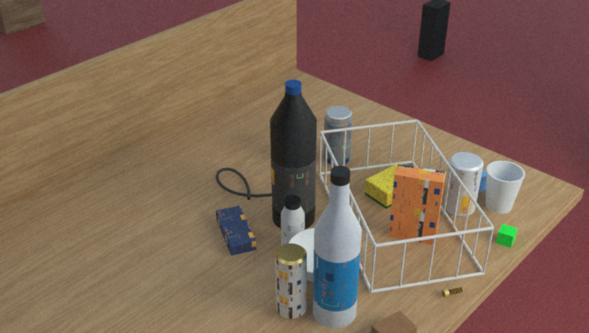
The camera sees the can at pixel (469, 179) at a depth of 4.5 feet.
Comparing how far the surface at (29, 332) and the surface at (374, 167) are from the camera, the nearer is the surface at (29, 332).
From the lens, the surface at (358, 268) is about 3.8 feet away.
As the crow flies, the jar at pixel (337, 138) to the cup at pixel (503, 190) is 1.2 feet.
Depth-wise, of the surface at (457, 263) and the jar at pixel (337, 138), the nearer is the surface at (457, 263).
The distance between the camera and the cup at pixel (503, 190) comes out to 4.6 feet.
